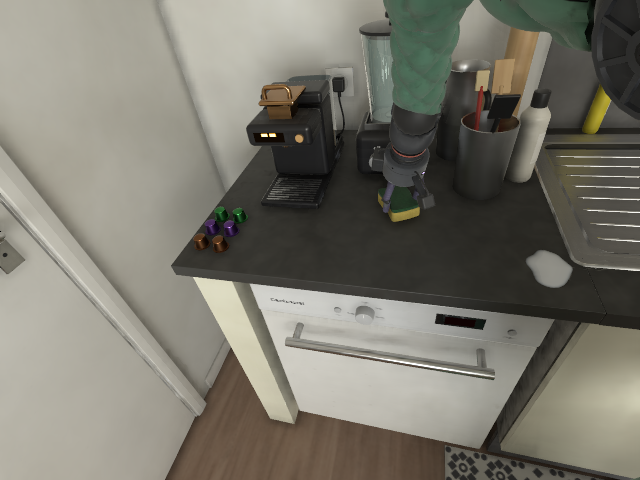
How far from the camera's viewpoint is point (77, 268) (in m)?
0.802

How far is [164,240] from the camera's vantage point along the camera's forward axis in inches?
43.47

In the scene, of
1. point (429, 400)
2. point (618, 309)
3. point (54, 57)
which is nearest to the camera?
point (618, 309)

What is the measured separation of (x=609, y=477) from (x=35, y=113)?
1.829 meters

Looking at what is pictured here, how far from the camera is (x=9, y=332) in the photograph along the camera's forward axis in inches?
27.01

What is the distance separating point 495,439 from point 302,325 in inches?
30.51

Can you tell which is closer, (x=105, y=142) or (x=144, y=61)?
(x=105, y=142)

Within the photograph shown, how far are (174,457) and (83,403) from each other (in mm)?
533

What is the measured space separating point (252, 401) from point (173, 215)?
797 millimetres

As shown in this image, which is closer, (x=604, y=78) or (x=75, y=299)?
(x=604, y=78)

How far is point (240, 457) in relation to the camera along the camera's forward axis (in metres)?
1.221

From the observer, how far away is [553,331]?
27.72 inches

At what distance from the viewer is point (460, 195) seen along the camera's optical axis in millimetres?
786

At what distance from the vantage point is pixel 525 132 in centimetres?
72.2

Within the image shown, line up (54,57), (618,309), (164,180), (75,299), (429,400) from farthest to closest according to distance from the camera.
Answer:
(164,180) → (429,400) → (75,299) → (54,57) → (618,309)

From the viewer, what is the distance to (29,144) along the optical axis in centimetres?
70.0

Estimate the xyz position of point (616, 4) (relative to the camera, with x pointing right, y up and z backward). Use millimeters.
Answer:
(87, 69, -99)

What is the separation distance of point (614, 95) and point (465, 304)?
0.521 metres

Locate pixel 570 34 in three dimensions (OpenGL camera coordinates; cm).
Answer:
(9.9, 8.1, -13.4)

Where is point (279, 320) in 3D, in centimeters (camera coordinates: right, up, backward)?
(-9.9, -19.7, -83.1)

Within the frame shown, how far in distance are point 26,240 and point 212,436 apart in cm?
96.5

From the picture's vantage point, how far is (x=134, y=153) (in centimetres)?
96.1

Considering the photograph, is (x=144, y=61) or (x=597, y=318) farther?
(x=144, y=61)
